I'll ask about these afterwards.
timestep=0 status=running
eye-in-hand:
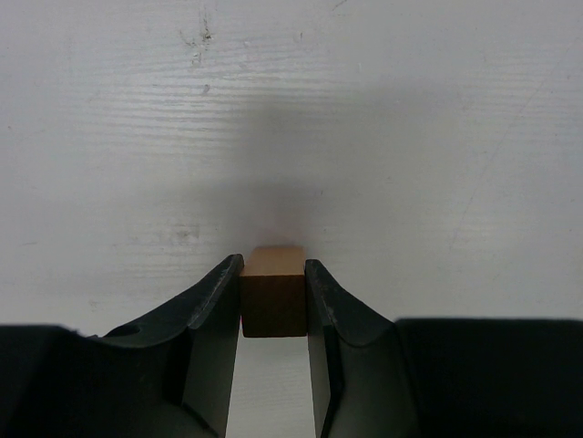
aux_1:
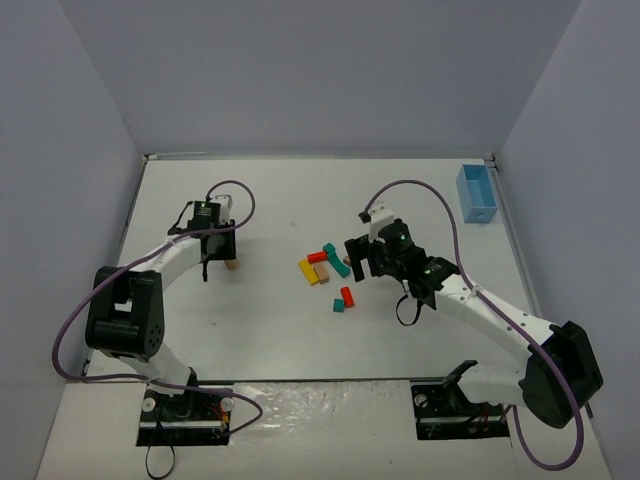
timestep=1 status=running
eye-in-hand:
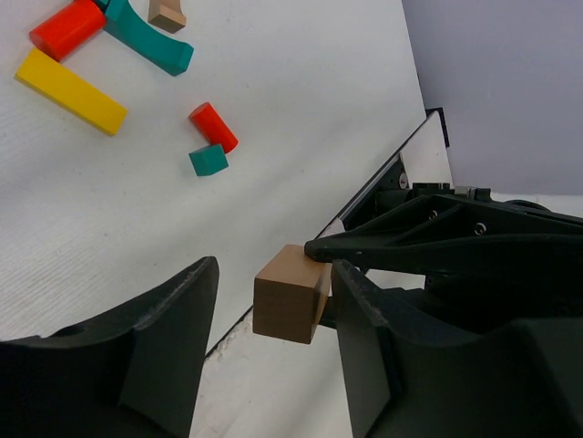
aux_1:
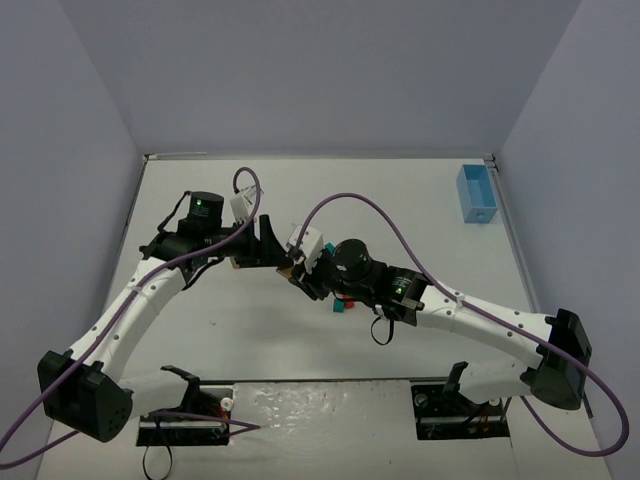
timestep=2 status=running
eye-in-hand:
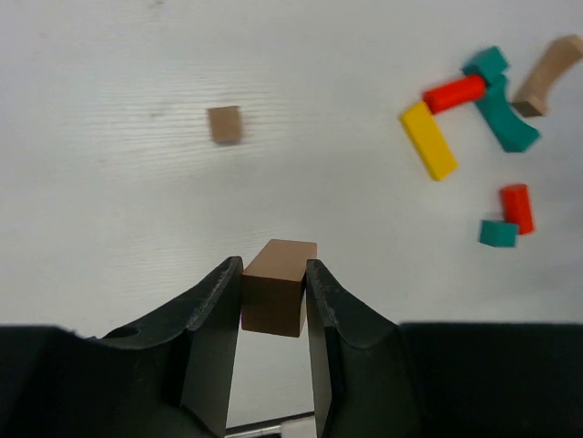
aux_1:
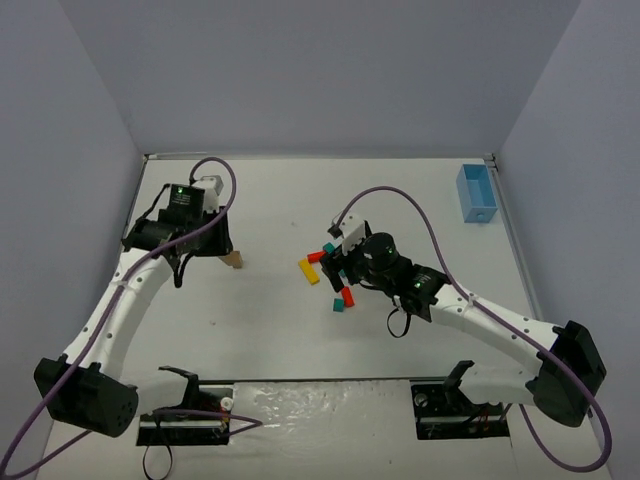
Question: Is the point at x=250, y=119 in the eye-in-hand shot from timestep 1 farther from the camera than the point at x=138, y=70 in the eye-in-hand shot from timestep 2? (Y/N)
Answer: Y

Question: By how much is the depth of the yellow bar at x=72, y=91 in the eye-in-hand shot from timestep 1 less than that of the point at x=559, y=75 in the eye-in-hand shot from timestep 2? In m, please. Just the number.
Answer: 0.087

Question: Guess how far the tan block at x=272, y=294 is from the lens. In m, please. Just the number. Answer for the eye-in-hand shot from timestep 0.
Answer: 0.130

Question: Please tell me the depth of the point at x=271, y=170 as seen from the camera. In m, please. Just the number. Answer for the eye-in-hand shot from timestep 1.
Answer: 0.437

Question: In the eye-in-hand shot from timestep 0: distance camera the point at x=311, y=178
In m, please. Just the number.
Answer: 0.173

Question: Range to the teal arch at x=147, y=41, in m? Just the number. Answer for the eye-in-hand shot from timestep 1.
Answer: 0.306

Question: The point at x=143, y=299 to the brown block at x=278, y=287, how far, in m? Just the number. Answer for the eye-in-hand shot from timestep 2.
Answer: 0.246

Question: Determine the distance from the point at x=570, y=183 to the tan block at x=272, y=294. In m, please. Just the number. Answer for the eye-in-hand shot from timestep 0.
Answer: 0.171

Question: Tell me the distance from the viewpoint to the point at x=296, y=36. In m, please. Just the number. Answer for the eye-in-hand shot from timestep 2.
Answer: 0.316

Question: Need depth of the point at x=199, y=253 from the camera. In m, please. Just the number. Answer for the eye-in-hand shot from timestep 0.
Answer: 0.178

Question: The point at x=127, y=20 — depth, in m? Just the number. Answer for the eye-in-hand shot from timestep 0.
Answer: 0.149

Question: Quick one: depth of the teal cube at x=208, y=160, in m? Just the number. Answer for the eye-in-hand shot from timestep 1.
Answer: 0.346

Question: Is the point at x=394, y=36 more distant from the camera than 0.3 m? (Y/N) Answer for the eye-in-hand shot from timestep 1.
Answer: Y

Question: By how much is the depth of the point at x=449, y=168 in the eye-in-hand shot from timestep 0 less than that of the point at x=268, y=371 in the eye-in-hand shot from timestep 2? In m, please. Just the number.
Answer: 0.196

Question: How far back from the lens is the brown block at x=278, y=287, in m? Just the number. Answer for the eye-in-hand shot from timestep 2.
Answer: 0.134

